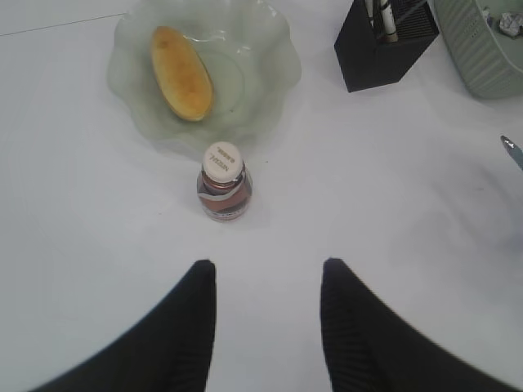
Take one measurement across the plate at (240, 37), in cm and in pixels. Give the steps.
Real size ≈ 21.6 cm
Edges: (108, 76), (300, 76)
Size in the image = 300 - 108 = 192 px
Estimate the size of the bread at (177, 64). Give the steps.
Real size ≈ 11.7 cm
Edges: (162, 26), (199, 119)
Size in the image = √((199 - 162)² + (119 - 26)²) = 100 px
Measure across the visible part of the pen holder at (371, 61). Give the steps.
Real size ≈ 12.7 cm
Edges: (336, 49), (437, 28)
Size in the image = √((437 - 336)² + (49 - 28)²) = 103 px
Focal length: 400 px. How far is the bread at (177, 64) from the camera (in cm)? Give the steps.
Depth = focal length · real size / size in the image = 400 · 11.7 / 100 = 46.8 cm
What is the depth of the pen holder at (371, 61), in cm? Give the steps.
Depth = focal length · real size / size in the image = 400 · 12.7 / 103 = 49.3 cm
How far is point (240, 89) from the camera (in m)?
0.51
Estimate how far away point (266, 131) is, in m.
0.50
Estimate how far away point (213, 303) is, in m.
0.12
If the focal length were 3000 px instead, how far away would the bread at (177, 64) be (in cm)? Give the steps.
Depth = focal length · real size / size in the image = 3000 · 11.7 / 100 = 351.0 cm
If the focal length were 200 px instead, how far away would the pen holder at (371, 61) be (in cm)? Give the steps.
Depth = focal length · real size / size in the image = 200 · 12.7 / 103 = 24.7 cm
